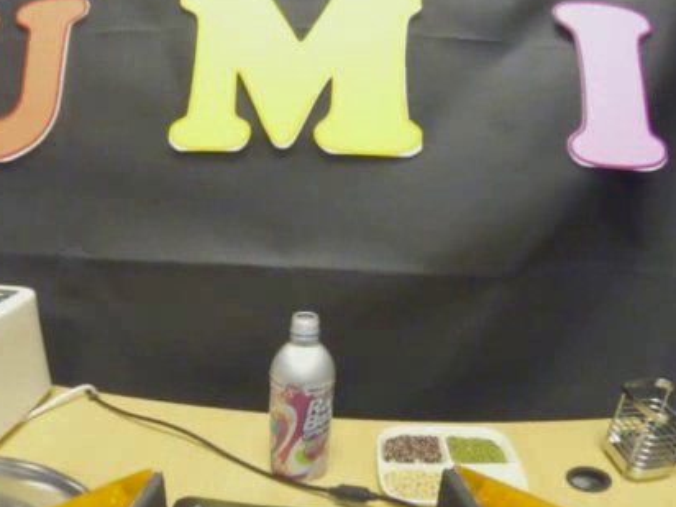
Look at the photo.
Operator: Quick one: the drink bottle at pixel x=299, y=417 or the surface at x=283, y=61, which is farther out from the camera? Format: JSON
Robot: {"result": "surface at x=283, y=61"}
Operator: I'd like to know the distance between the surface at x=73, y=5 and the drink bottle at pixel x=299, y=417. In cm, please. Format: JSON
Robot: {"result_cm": 76.1}
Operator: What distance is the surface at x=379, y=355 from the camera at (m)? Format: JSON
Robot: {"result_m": 0.782}
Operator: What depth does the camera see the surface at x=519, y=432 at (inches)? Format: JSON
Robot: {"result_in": 24.8}
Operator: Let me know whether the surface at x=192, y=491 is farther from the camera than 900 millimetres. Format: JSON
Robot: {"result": false}
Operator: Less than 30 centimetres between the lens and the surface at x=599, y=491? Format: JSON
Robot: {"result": false}
